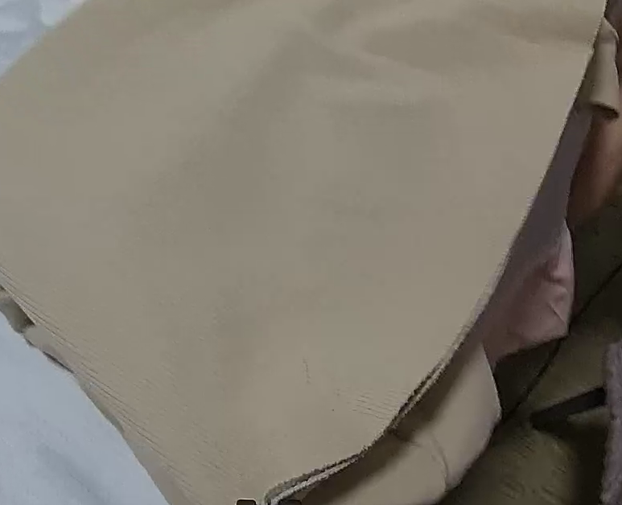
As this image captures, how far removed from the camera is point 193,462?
178 mm

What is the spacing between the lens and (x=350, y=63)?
0.282 meters

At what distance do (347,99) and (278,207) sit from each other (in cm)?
6.9

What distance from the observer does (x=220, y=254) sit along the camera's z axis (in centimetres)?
22.3

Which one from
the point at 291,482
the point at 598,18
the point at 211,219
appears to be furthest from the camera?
the point at 598,18

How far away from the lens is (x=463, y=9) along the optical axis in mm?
312

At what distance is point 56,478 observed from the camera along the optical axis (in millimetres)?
192

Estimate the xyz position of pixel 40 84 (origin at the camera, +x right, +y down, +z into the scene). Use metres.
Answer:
(-0.135, -0.092, 0.281)

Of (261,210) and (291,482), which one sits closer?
(291,482)

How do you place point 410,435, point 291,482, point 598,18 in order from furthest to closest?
1. point 598,18
2. point 410,435
3. point 291,482

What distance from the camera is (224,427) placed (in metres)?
0.186

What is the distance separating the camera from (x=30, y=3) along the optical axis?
34.2 centimetres

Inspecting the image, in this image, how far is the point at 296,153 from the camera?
0.251 meters

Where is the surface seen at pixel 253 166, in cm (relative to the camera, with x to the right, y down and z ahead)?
(-2.3, -3.6, 24.5)

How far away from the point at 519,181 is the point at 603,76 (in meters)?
0.136

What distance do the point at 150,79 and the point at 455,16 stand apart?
0.534 ft

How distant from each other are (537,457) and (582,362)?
17.5 centimetres

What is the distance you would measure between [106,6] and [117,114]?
3.79 inches

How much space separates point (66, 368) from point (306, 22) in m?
0.203

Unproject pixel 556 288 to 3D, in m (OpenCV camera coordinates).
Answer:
(0.181, 0.020, 0.422)

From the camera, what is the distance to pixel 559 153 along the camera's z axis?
0.994ft

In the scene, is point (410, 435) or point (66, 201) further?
point (66, 201)

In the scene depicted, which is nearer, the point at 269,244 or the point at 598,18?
the point at 269,244
